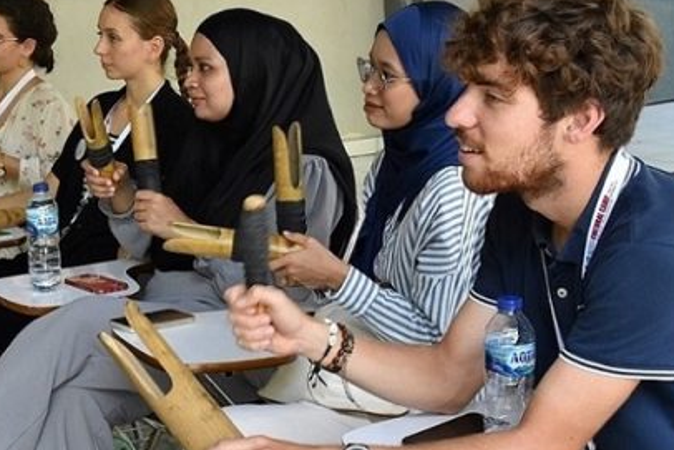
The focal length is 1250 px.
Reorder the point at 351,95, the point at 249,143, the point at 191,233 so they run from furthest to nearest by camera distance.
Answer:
the point at 351,95, the point at 249,143, the point at 191,233

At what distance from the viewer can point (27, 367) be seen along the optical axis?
2.34m

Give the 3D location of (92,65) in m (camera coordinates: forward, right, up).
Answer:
(5.76, -1.14, 0.74)

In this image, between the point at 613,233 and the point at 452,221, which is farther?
the point at 452,221

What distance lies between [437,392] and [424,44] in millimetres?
767

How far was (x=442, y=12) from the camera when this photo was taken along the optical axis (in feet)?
7.93

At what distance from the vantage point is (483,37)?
166 cm

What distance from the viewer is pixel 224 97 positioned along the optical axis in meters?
2.71

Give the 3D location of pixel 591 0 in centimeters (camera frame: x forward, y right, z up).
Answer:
(164, 32, 29)

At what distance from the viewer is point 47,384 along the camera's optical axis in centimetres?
234

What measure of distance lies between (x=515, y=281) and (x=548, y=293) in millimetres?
69

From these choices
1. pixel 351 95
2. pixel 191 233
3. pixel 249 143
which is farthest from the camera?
pixel 351 95

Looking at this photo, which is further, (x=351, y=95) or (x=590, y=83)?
(x=351, y=95)

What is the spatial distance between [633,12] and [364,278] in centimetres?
75

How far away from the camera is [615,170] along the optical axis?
1659 mm

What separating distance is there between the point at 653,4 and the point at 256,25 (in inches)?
241

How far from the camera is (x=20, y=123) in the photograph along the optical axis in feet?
11.2

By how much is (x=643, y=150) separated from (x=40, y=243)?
14.5ft

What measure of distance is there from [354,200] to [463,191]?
0.54 metres

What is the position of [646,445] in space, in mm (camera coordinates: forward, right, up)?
(1631, 393, -282)

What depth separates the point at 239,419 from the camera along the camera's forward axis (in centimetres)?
207

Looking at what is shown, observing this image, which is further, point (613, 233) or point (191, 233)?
point (191, 233)

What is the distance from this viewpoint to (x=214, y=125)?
283 centimetres
